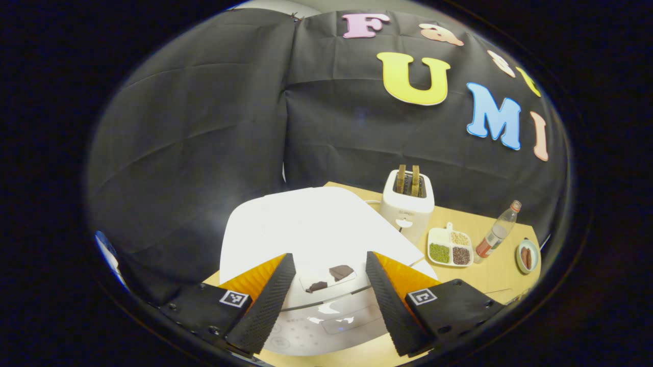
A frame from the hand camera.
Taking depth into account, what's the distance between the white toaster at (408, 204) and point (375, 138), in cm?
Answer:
The white toaster at (408, 204) and point (375, 138) are 42.8 cm apart.
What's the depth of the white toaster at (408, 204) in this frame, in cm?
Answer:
In this image, the depth of the white toaster at (408, 204) is roughly 35.5 cm.
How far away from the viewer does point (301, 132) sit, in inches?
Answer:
The camera sees point (301, 132) at a depth of 32.2 in.
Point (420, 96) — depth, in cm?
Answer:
Measured from the camera, point (420, 96) is 49.4 cm away.
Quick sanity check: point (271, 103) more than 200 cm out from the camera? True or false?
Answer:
false
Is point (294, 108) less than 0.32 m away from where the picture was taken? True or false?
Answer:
false
